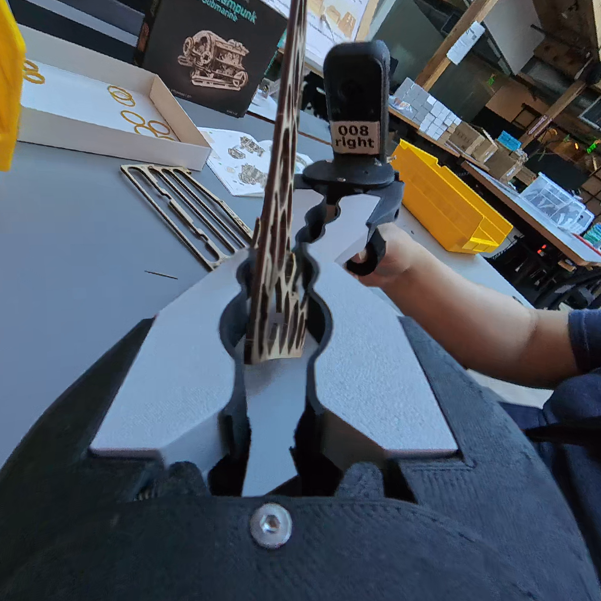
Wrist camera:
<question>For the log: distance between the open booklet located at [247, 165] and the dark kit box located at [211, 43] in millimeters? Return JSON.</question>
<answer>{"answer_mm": 194}</answer>
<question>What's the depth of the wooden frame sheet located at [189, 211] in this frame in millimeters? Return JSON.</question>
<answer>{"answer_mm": 346}</answer>
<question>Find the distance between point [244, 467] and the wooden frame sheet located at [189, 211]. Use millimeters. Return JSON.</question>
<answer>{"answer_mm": 245}</answer>
